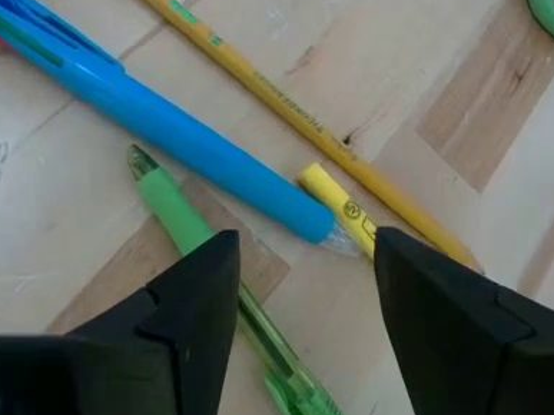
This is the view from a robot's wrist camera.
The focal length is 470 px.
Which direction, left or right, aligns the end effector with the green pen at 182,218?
Left.
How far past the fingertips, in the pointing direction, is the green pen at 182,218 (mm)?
Approx. 32 mm.
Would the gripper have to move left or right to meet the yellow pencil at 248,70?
Left.
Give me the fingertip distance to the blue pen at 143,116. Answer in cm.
Approx. 6.9 cm.
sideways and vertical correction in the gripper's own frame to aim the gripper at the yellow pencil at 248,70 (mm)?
Left by 17 mm / up by 33 mm.
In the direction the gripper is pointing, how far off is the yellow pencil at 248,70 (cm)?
Approx. 6.9 cm.
